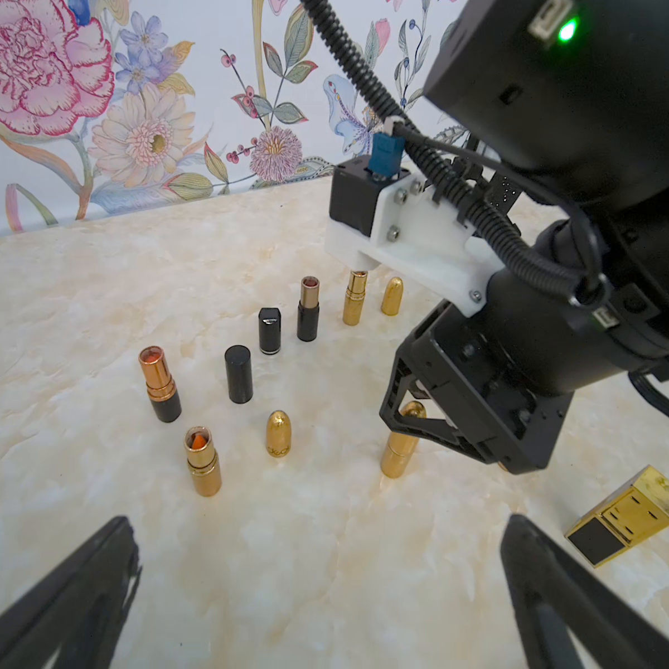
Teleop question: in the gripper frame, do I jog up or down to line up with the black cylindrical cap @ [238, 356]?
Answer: Down.
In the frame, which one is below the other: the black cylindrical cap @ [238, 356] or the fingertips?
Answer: The fingertips.
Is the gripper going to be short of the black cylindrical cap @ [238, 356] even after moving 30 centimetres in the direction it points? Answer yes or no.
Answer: No.
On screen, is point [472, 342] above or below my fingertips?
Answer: Above.
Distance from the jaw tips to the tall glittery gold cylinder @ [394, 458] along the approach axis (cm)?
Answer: ~13.5 centimetres.
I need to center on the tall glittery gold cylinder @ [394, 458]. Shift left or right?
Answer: Right.
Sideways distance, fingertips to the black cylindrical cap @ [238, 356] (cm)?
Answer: 6.4 centimetres left.
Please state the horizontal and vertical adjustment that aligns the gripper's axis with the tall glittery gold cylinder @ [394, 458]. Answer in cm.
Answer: 5.2 centimetres right, 11.1 centimetres down.
